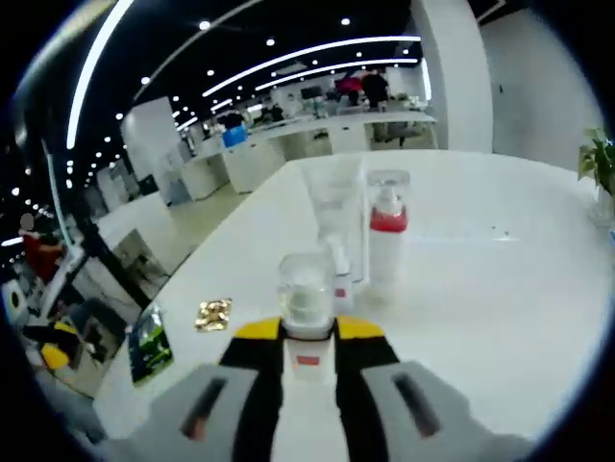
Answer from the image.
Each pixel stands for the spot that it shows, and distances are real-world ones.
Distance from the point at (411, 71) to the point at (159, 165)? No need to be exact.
approximately 21 ft
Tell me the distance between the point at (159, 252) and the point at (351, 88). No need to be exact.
approximately 16 ft
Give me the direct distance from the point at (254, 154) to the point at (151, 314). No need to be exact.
approximately 8 ft
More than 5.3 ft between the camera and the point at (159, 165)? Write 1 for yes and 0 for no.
1
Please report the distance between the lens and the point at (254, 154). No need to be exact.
approximately 8 ft
